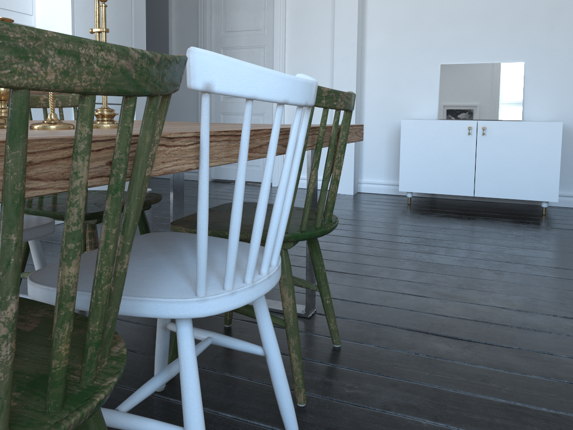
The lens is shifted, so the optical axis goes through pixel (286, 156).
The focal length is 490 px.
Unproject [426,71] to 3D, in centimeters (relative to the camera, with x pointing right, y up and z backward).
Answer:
(131, 79, -459)

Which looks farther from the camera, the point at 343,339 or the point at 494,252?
the point at 494,252

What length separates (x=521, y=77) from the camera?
427 centimetres

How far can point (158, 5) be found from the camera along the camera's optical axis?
563 cm

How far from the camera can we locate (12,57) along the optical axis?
1.24ft

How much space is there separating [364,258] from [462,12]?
2.84 metres

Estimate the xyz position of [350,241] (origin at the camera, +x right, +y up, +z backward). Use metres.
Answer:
(0.39, -0.51, -2.98)

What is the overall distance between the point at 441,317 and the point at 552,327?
15.0 inches

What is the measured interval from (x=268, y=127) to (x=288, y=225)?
0.28m

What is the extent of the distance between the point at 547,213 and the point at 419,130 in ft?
3.92

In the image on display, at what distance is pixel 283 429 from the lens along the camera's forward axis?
1174mm

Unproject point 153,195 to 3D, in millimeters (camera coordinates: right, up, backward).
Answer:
(-498, -147, -1838)

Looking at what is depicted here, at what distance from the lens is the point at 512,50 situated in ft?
14.1

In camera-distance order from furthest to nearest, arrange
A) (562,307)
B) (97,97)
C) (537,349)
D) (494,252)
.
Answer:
1. (97,97)
2. (494,252)
3. (562,307)
4. (537,349)

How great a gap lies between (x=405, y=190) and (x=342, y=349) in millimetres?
2748

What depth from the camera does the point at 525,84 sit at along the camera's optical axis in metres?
4.28

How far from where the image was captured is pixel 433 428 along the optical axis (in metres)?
1.19

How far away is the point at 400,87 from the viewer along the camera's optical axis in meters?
4.69

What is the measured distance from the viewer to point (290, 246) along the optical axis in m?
1.30

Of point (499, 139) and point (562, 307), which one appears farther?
point (499, 139)

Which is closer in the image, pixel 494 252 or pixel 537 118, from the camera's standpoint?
pixel 494 252

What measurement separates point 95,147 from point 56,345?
0.23m

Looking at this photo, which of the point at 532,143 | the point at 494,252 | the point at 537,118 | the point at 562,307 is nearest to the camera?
the point at 562,307
